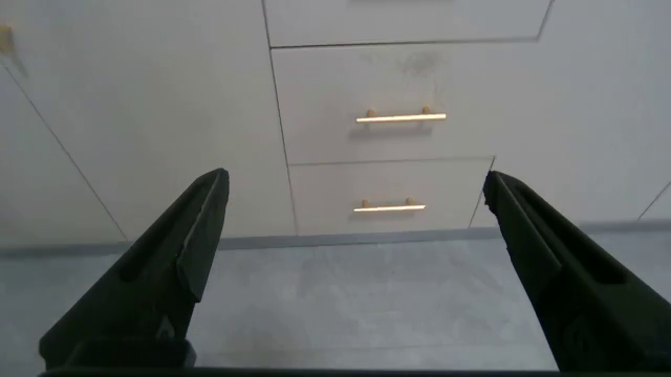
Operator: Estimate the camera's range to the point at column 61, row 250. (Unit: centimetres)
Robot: 84.9 cm
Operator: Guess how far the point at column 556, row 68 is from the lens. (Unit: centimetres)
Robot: 56.9 cm
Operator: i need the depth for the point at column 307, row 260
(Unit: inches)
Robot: 32.1 in
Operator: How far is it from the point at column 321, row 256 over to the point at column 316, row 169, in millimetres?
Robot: 241 mm
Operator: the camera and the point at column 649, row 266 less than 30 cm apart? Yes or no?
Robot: no
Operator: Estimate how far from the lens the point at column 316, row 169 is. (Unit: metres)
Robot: 0.688 m
